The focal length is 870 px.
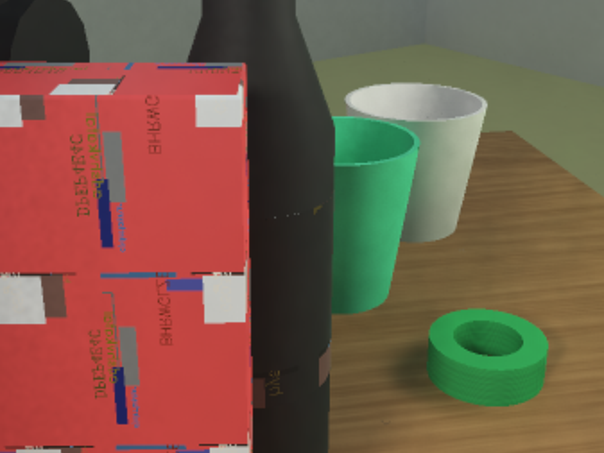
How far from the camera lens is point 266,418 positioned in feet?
1.053

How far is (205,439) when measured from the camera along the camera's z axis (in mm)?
251

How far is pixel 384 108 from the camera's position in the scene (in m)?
0.579

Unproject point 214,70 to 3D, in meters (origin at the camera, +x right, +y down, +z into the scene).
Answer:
(-0.024, -0.042, 0.234)

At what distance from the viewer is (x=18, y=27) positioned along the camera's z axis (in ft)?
1.072

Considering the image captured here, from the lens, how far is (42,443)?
250mm

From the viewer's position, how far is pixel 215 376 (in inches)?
9.53

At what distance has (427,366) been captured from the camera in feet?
1.352

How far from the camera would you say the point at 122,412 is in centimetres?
24.6

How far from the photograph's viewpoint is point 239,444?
0.825 feet
